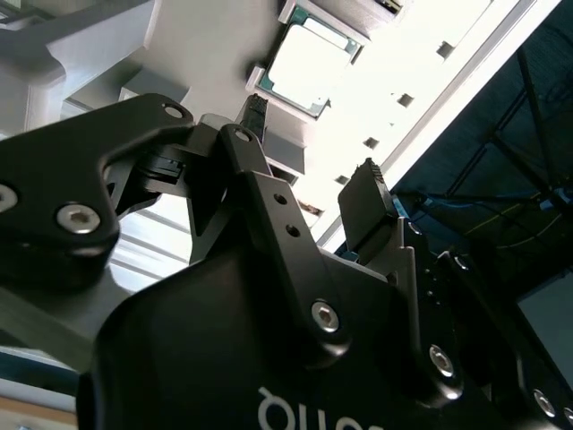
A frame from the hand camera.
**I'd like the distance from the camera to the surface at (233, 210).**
9.9 centimetres

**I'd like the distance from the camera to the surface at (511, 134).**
114.3 centimetres

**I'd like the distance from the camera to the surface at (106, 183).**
7.4 centimetres

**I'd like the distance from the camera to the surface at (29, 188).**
6.3 centimetres

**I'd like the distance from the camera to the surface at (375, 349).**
7.8 centimetres

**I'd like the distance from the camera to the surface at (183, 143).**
10.7 centimetres

